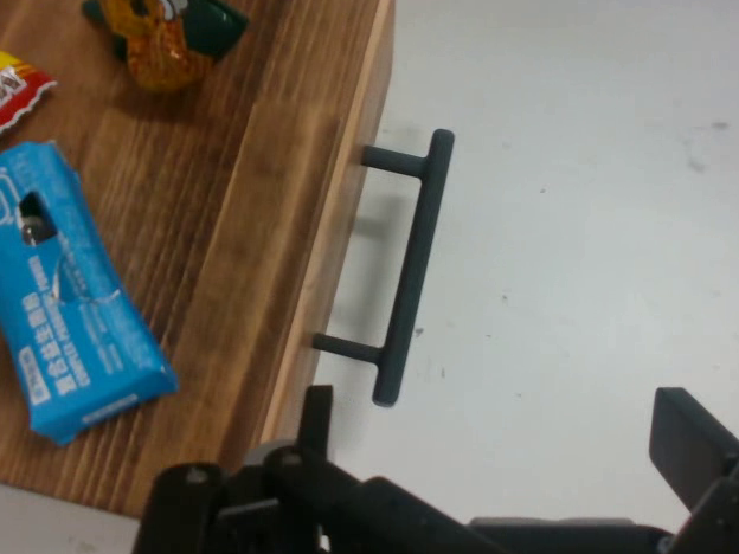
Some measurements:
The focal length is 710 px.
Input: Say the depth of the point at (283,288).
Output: 35.8 cm
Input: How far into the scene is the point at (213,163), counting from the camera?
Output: 37.9 cm
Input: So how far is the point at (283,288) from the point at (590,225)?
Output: 26.0 cm
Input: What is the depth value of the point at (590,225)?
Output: 51.7 cm
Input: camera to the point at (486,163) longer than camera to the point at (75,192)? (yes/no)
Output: yes
